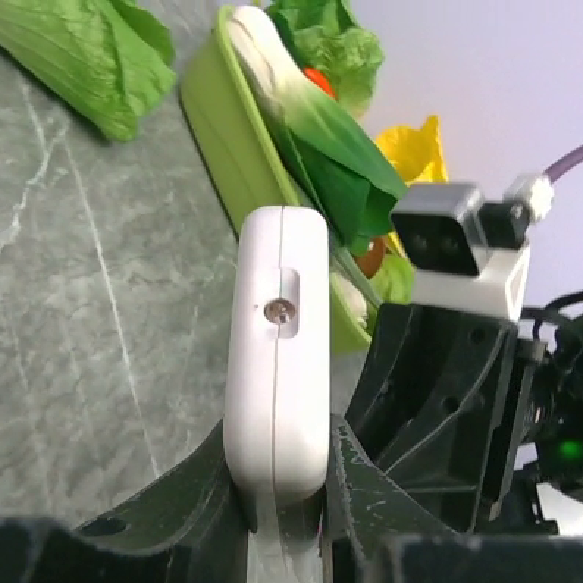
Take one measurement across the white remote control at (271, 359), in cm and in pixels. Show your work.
Real span ≈ 1.7 cm
Edge pixels: (228, 359), (329, 359)
Apparent span = 329 − 228 = 101 px
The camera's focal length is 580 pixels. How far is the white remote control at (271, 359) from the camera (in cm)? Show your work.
Depth = focal length × real span / apparent span = 580 × 1.7 / 101 = 9.8 cm
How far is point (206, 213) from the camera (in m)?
0.515
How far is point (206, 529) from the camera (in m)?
0.076
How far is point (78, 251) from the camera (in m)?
0.371
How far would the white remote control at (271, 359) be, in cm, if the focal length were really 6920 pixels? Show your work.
Depth = focal length × real span / apparent span = 6920 × 1.7 / 101 = 116.5 cm
